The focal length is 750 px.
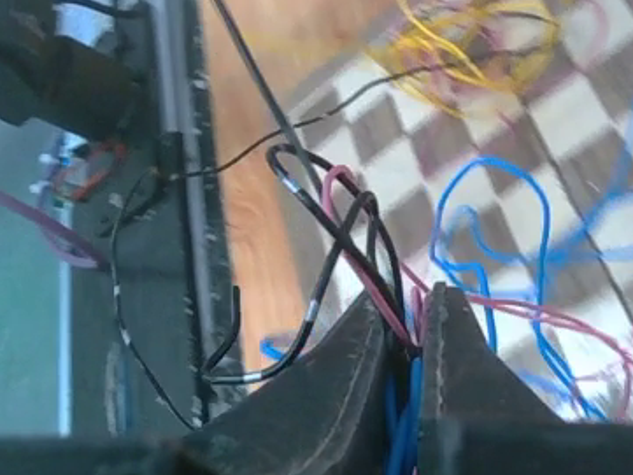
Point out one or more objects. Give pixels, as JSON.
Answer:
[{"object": "blue cable", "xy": [539, 221]}]

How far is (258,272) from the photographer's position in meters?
0.447

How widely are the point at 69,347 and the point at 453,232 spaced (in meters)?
0.330

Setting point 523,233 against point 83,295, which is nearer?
point 523,233

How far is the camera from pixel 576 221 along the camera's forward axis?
0.284 metres

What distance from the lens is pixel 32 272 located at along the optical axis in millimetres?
625

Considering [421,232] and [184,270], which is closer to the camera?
[421,232]

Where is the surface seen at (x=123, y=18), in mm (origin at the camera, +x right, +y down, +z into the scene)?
(-155, -180, 642)

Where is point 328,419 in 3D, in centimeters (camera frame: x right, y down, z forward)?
(0.2, 2.0, 8.3)

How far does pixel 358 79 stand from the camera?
0.397 m

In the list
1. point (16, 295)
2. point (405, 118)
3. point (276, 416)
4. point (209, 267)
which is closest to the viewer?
point (276, 416)

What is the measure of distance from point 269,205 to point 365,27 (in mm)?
121

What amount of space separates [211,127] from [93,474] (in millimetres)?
506

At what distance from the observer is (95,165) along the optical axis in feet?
1.931

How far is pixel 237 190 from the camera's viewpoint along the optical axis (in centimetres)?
48.5

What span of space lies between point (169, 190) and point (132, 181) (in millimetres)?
37

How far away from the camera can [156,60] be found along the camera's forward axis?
1.946 ft

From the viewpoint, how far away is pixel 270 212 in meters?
0.456
